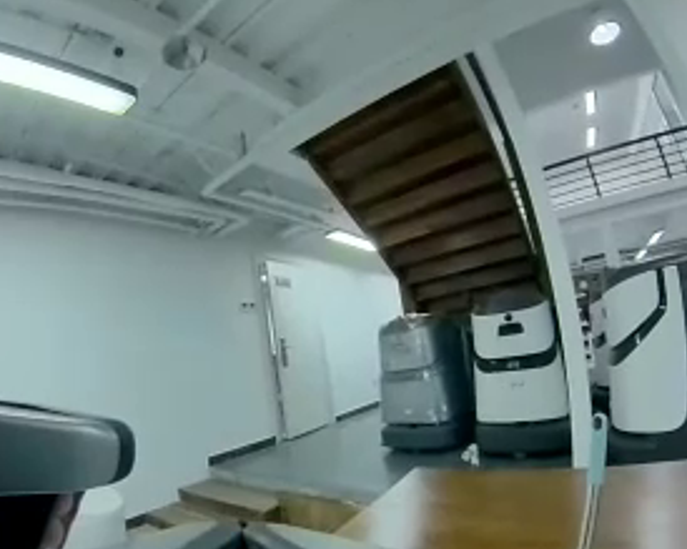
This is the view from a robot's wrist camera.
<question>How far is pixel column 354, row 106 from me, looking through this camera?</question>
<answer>92.8 in</answer>
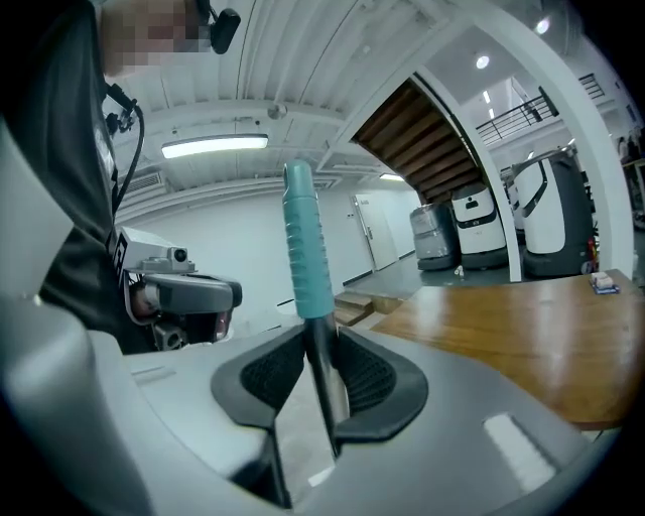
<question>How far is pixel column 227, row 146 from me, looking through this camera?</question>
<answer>51.3 in</answer>
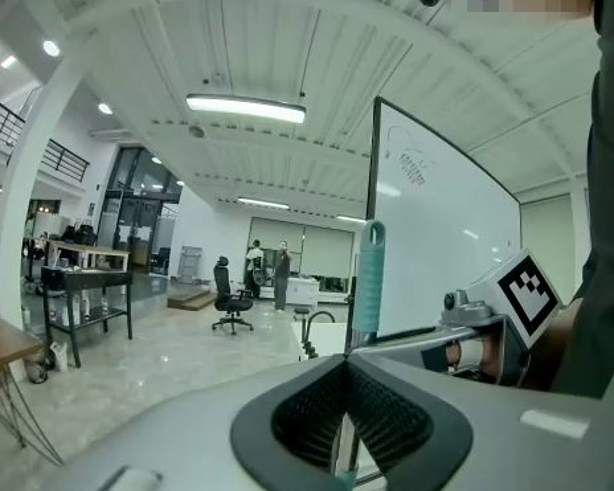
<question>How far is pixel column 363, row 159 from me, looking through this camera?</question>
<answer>110.4 in</answer>
